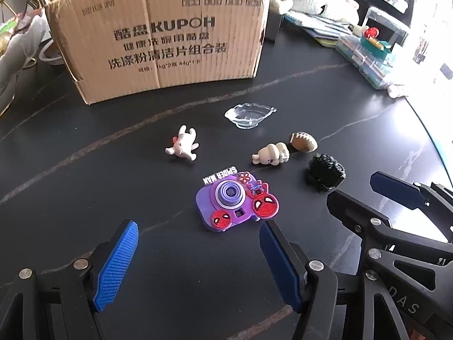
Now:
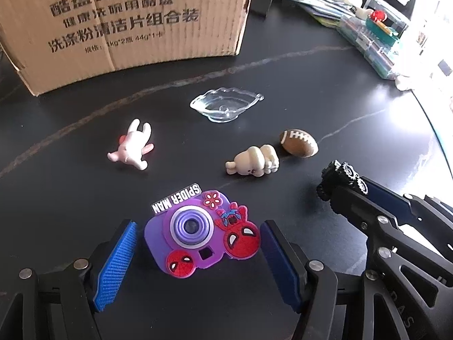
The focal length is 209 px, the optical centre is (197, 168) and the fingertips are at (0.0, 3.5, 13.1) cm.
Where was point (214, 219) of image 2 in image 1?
[245, 190]
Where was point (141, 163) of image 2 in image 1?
[191, 155]
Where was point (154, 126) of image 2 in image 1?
[197, 130]
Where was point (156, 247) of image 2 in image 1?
[204, 208]
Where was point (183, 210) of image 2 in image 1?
[225, 181]
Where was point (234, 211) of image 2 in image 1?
[259, 186]
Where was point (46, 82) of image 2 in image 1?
[100, 93]
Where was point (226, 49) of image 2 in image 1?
[246, 73]
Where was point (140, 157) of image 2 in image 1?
[190, 152]
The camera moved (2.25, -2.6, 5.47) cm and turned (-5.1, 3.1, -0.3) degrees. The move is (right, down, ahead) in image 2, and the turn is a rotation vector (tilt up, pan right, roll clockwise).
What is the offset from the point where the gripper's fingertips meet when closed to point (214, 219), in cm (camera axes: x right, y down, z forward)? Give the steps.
Same point in image 1: (245, 190)
Lens distortion: small
Corrected for the turn = (245, 190) rotated by (5.1, -3.1, 0.3) degrees = (233, 171)
Shift in y = 171 - 219 = -48 px
Pixels from centre = 171 - 168 = 3 px
Depth = (focal length × move down - pixels from centre × move ahead) / shift = (209 × (-2.6) - 3 × 5.47) / (-48) = (-543.4 - 16.41) / (-48) = -559.81 / (-48) = 11.7 cm
Right of the camera = (x - centre x) × depth / focal length = (214 - 197) × 11.7 / 209 = 1.0 cm
Down from the camera = (y - centre y) × depth / focal length = (219 - 168) × 11.7 / 209 = 2.9 cm
Offset = (right, down, depth) - fingertips = (1.0, 2.9, 11.7) - (0.0, 3.5, 13.1) = (1.0, -0.6, -1.4) cm
If I closed now, would that point be between the fingertips? yes
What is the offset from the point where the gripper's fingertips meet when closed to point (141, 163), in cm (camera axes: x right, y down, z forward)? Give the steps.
Same point in image 1: (191, 155)
Lens distortion: small
Corrected for the turn = (191, 155) rotated by (5.1, -3.1, 0.3) degrees = (180, 136)
Shift in x = 180 - 141 = 39 px
Pixels from centre = 180 - 197 = -17 px
Depth = (focal length × move right - pixels from centre × move ahead) / shift = (209 × 2.25 - (-17) × 5.47) / 39 = (470.25 - (-92.99)) / 39 = 563.24 / 39 = 14.4 cm
Right of the camera ≈ -4.0 cm
Down from the camera ≈ -0.4 cm
Offset = (right, down, depth) - fingertips = (-4.0, -0.4, 14.4) - (0.0, 3.5, 13.1) = (-4.0, -3.9, 1.3) cm
If I closed now, would that point be between the fingertips? no
